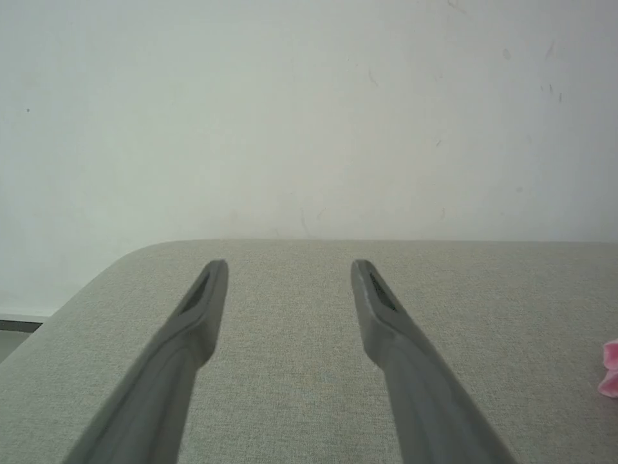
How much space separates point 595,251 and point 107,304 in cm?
59.7

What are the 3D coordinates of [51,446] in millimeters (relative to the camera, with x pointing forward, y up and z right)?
(222, -157, -188)

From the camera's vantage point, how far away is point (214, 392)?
248mm

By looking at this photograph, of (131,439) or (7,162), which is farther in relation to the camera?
(7,162)

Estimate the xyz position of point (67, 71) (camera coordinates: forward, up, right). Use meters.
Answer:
(0.531, 0.284, -0.427)

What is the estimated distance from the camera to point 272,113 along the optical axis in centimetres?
55.0

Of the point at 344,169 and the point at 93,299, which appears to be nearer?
the point at 93,299

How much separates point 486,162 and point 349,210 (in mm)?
259

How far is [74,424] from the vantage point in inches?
9.30

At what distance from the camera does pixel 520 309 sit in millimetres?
307

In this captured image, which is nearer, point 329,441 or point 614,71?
point 329,441

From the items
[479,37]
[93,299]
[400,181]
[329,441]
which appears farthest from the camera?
[400,181]

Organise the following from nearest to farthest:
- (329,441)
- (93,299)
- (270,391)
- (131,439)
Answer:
(131,439) < (329,441) < (270,391) < (93,299)

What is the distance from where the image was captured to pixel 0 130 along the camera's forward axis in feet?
1.94

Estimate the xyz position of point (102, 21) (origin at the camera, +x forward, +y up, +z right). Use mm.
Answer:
(492, 346, -340)

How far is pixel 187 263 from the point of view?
43.9 cm

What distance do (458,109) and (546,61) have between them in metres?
0.15

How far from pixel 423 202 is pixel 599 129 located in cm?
31.3

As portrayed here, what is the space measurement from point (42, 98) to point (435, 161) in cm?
73.3

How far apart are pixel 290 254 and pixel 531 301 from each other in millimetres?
273

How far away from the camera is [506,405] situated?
223 mm

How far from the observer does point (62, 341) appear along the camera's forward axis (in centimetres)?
31.7

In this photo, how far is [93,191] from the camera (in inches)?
25.33
